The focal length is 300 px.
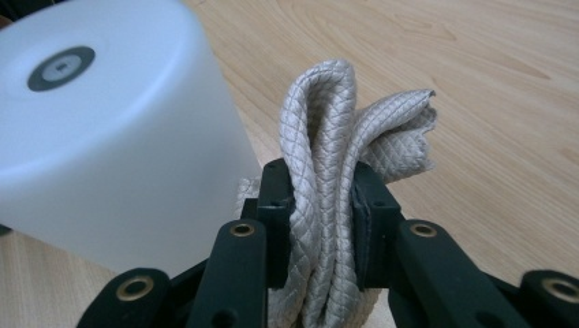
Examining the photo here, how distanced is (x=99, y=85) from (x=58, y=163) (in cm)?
2.2

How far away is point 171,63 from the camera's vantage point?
0.074 metres

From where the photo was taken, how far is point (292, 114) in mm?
81

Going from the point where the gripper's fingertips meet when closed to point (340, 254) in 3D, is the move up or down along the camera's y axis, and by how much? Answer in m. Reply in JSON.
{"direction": "down", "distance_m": 0.019}

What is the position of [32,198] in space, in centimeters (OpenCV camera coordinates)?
(-5.8, 0.8, 6.7)

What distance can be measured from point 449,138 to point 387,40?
0.113 m

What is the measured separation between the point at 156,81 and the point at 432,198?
0.508ft

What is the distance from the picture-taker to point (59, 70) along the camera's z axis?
3.18 inches

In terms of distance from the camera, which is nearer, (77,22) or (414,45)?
(77,22)

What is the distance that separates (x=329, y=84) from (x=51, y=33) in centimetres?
8.8

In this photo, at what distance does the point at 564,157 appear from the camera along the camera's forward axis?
170 millimetres

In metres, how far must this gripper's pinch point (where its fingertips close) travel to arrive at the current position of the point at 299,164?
0.034

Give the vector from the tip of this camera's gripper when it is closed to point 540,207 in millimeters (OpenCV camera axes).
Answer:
(125, 17, 45)

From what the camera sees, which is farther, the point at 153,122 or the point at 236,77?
the point at 236,77

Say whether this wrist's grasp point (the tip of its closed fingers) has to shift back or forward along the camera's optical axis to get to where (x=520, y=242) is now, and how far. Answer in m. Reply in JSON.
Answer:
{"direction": "forward", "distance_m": 0.036}

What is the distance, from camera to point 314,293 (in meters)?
0.082

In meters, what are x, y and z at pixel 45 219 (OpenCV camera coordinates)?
(-0.061, 0.014, 0.074)

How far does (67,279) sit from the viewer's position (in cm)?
17.5

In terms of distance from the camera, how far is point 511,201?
161mm

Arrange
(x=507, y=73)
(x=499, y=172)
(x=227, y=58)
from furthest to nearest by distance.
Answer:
(x=227, y=58)
(x=507, y=73)
(x=499, y=172)

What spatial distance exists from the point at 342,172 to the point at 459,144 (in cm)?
13.5

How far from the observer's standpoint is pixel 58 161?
64 mm

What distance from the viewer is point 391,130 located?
0.096 m

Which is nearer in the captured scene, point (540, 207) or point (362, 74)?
point (540, 207)

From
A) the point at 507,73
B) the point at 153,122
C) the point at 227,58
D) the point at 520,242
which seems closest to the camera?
the point at 153,122

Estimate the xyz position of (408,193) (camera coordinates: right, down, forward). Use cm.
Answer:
(7.0, 1.7, 17.3)

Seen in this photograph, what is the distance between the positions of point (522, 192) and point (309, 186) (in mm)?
150
